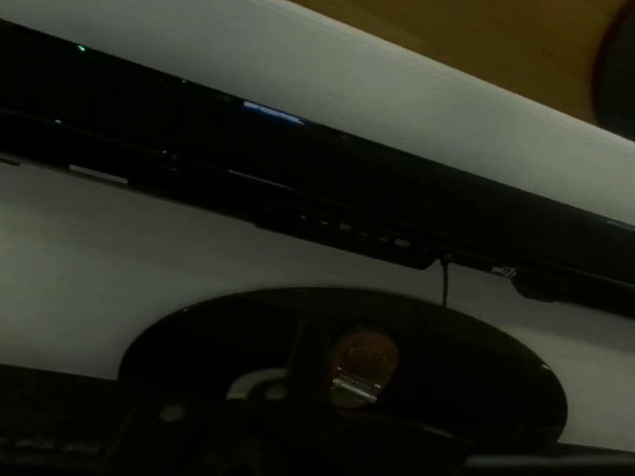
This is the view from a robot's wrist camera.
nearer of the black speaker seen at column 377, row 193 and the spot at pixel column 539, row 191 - the black speaker seen at column 377, row 193
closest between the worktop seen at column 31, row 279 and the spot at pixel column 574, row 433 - the worktop seen at column 31, row 279
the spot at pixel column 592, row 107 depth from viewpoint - 1090 millimeters
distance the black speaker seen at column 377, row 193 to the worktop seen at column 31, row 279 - 267 millimeters
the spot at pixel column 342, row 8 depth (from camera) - 997 millimeters
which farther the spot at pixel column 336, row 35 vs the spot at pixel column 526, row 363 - the spot at pixel column 526, row 363
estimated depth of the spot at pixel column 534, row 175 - 440 millimeters
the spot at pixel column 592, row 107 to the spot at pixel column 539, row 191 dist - 771 millimeters
